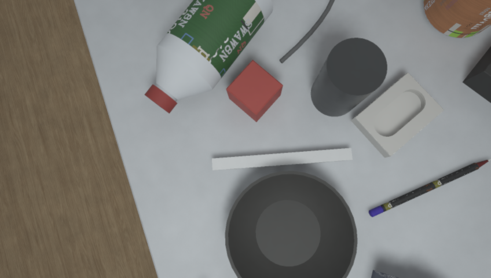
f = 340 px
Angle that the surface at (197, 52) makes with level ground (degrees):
22 deg
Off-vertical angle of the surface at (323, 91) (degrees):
0 deg
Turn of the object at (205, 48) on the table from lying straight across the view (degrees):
53 deg
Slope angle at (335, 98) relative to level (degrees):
90 deg
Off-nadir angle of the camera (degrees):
8 deg
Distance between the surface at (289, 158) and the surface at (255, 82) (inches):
3.3 in
